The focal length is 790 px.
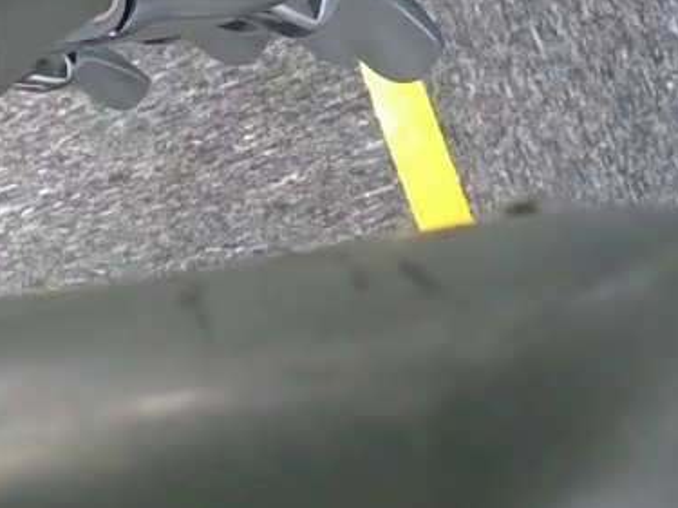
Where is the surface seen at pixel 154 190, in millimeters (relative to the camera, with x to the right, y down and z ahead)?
(-156, -53, 648)

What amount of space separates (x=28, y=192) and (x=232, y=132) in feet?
0.630

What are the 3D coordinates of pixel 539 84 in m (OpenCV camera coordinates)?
(0.147, -0.127, 0.607)

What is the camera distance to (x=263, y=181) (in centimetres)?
63.7

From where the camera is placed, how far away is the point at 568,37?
60.0cm

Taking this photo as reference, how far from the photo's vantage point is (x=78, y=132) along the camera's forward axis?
2.127 feet

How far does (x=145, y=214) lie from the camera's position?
652 millimetres

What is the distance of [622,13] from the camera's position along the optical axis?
1.950 ft

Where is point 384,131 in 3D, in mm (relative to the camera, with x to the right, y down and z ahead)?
(33, -96, 622)

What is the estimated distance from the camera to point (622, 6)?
0.594 m

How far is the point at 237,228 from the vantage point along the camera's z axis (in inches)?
25.37

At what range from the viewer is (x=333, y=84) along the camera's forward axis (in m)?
0.622

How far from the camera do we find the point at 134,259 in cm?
65.9

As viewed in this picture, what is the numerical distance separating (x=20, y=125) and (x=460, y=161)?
37.2cm
